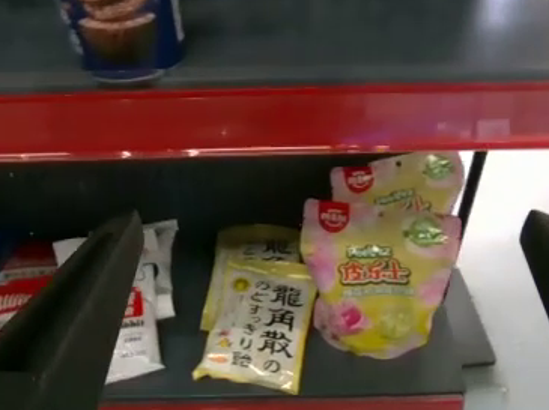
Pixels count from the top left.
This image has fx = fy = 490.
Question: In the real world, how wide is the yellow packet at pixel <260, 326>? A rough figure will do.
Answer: Looks like 0.12 metres.

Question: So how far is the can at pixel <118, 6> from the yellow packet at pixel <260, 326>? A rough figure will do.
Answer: Estimated: 0.44 metres.

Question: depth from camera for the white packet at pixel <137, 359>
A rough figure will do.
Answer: 0.61 metres from the camera.

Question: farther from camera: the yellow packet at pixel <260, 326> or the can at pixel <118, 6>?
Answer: The yellow packet, it's more distant.

